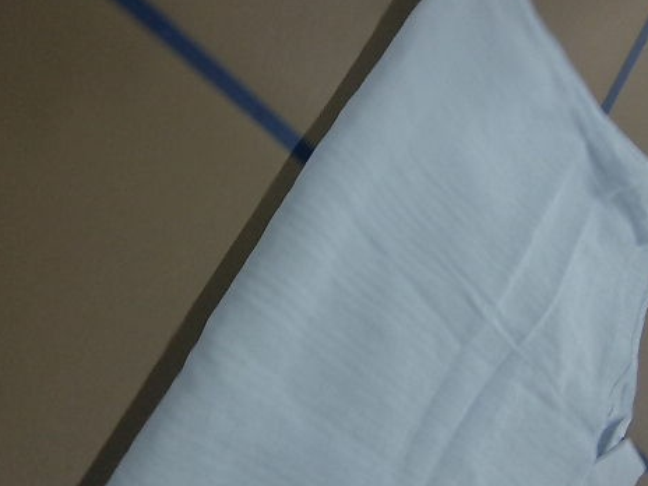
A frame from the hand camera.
Q1. What is the distance between the camera and the spot at pixel (x=599, y=306), in centimeters?
A1. 46.6

Q2. Work out how far the spot at pixel (x=626, y=130) is from the camera's viewpoint. In centimeters, please.
A2. 46.1

Q3. Please determine how far apart the spot at pixel (x=599, y=306) and the spot at pixel (x=122, y=77) are. In centimeters, please.
A3. 36.6

Q4. How much distance separates the camera from the spot at pixel (x=266, y=98), in centimeters?
A4. 29.6

